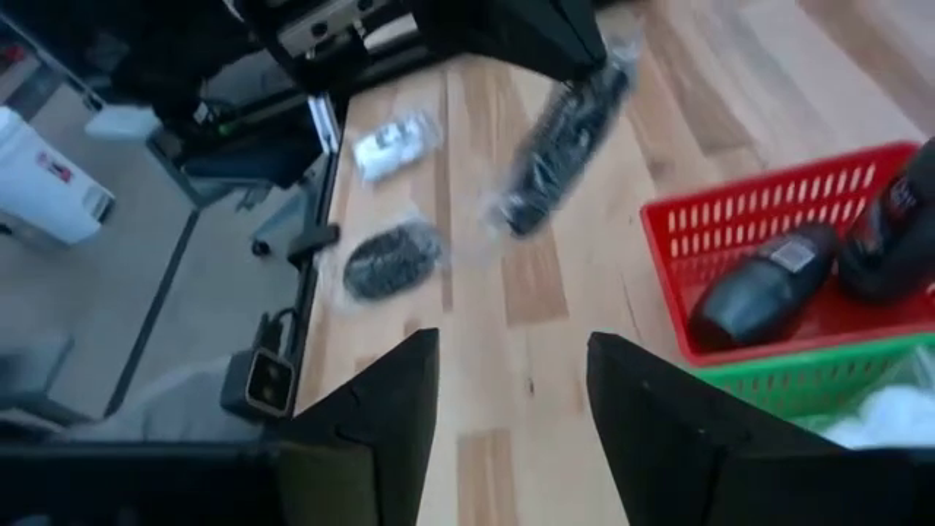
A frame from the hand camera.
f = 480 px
Q: The green basket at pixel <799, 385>: lateral and vertical shift needed to align the TCP?
A: 0.157 m to the right; 0.085 m down
Q: Distance of the dark bottle at pixel <751, 301> from the lens?
A: 0.264 m
Q: left or right to line up w/ the red tray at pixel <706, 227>?
A: right
Q: what sideways move puts the gripper in line with the dark bottle at pixel <751, 301>?
A: 0.148 m to the right
Q: How much distance separates the camera from the red tray?
A: 0.315 m
Q: Work out how far the green basket is from the camera's viewpoint.
A: 0.238 m
